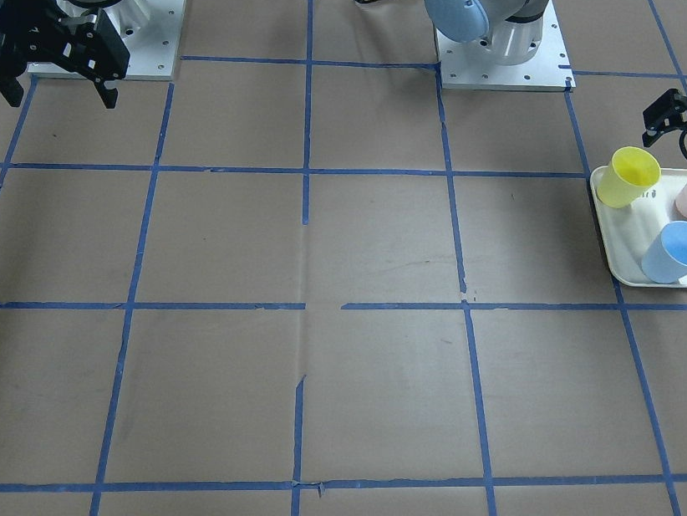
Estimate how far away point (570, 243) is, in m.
0.927
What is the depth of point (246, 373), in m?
0.800
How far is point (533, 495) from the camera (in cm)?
74.1
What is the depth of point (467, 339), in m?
0.834
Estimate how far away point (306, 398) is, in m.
0.788
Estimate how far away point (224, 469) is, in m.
0.740
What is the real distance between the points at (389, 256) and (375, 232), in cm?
4.4
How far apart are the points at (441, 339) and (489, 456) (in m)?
0.164
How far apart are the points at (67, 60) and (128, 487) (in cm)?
52.0
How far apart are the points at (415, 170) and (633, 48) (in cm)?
54.3
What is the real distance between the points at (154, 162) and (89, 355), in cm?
32.9
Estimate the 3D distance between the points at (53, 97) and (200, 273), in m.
0.449
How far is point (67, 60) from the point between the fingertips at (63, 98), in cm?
8.1
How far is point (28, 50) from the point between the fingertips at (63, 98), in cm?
8.7
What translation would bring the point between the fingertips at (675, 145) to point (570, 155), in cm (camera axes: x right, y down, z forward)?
-7.7, -0.8, 19.1
